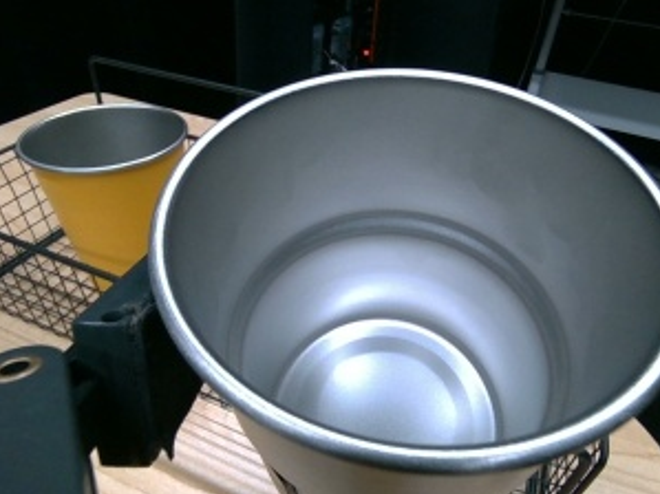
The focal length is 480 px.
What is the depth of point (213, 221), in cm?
8.3
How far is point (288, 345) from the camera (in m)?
0.114
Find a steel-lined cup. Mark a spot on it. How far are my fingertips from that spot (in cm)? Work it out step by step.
Where the fingertips would meet: at (394, 270), depth ≈ 11.2 cm
Steel-lined cup: at (102, 151), depth ≈ 29.7 cm
Forward = object depth - fingertip depth = 29.7 - 11.2 = 18.5 cm
Right of the fingertips ≈ -16.7 cm
Down from the fingertips ≈ -6.3 cm
Distance = sqrt(forward^2 + right^2 + down^2) = sqrt(18.5^2 + (-16.7)^2 + (-6.3)^2) = 25.7 cm
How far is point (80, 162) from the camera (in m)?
0.289
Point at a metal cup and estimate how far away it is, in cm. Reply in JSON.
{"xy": [420, 265], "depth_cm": 12.0}
